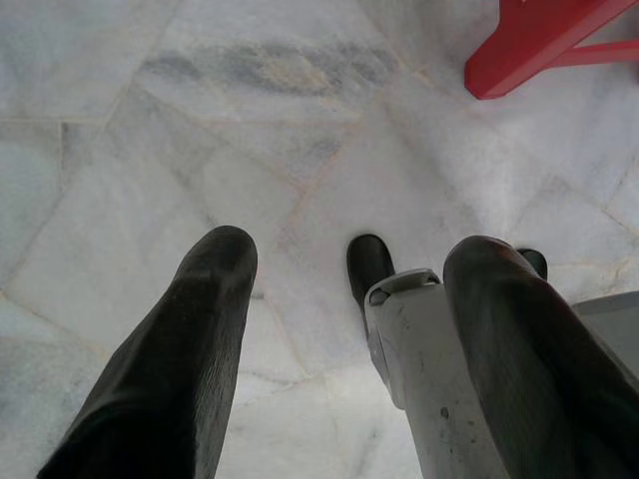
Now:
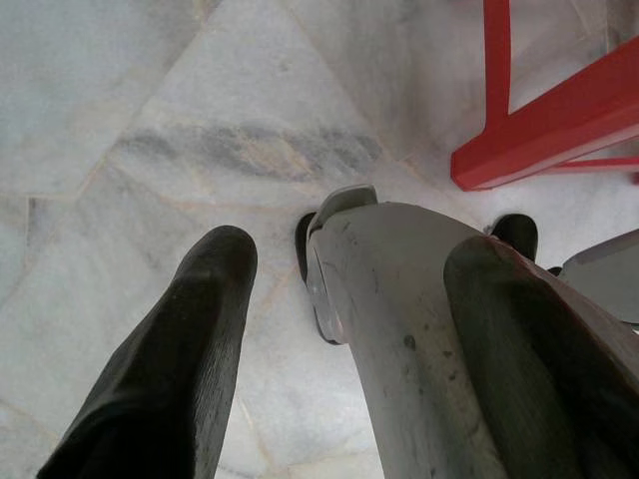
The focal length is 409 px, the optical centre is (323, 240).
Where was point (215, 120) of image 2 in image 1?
[236, 39]
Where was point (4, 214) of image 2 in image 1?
[38, 139]
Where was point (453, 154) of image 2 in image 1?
[466, 63]
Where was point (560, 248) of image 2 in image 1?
[572, 152]
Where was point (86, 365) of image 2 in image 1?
[124, 283]
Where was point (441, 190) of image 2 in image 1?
[457, 99]
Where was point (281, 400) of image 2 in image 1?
[311, 308]
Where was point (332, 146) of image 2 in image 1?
[350, 60]
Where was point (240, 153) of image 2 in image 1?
[261, 70]
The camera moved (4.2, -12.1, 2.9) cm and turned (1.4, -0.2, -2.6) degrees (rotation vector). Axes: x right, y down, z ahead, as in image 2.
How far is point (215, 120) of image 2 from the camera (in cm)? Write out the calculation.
Match in image 1: (236, 39)
Lens distortion: small
With the camera's turn undone = (236, 39) rotated by (-1.4, 0.2, 2.6) degrees = (247, 48)
Disparity in y = 48 − 120 = -72 px
Pixels from centre = 48 − 240 = -192 px
Depth = (focal length × move down − pixels from centre × move ahead) ÷ disparity = (409 × (-12.1) − (-192) × 2.9) ÷ (-72) = (-4948.9 − (-556.8)) ÷ (-72) = -4392.1 ÷ (-72) = 61.0 cm
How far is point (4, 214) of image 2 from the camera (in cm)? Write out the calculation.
Match in image 1: (38, 139)
Lens distortion: small
With the camera's turn undone = (38, 139) rotated by (-1.4, 0.2, 2.6) degrees = (46, 137)
Disparity in y = 137 − 214 = -77 px
Pixels from centre = 137 − 240 = -103 px
Depth = (focal length × move down − pixels from centre × move ahead) ÷ disparity = (409 × (-12.1) − (-103) × 2.9) ÷ (-77) = (-4948.9 − (-298.7)) ÷ (-77) = -4650.2 ÷ (-77) = 60.4 cm
